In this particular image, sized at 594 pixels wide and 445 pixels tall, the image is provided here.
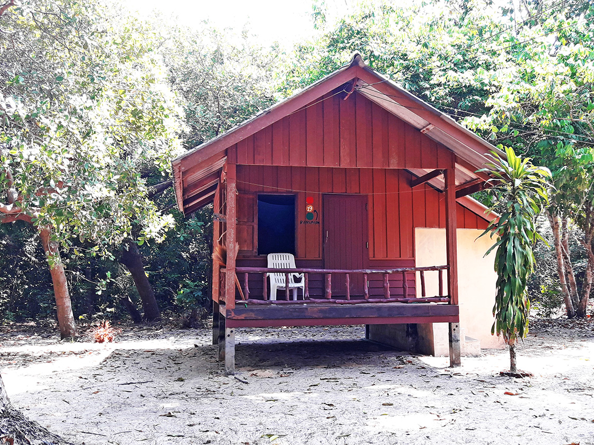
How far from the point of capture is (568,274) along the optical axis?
15616 millimetres

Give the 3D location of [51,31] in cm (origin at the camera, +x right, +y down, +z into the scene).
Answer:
(-494, -384, 1112)

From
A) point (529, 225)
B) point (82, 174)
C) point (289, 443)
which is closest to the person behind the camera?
point (289, 443)

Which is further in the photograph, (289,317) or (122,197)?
(122,197)

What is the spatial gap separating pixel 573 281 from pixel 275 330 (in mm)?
9072

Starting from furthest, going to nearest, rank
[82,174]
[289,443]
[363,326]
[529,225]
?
[363,326]
[82,174]
[529,225]
[289,443]

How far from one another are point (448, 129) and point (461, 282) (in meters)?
3.82

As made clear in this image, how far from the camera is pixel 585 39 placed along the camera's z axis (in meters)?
11.1

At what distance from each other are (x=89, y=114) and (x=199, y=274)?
11.5 metres

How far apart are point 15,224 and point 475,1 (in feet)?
51.9

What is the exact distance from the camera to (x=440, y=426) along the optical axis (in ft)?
18.5

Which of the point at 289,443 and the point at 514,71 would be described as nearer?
the point at 289,443

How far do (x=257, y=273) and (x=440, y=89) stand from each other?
7202 millimetres

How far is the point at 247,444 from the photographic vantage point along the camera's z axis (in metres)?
5.20

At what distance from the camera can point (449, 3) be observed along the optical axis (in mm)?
16814

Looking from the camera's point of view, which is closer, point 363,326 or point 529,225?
point 529,225

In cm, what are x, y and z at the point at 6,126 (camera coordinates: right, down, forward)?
(-483, -159, 921)

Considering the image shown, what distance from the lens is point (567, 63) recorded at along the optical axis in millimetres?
10878

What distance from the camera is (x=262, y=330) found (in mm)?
16813

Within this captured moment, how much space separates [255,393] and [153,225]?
7012 mm

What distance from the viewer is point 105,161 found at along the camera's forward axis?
10231 millimetres

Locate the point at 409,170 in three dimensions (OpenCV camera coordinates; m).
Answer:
(2.33, -1.07, 11.14)

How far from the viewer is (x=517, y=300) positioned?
7815 mm
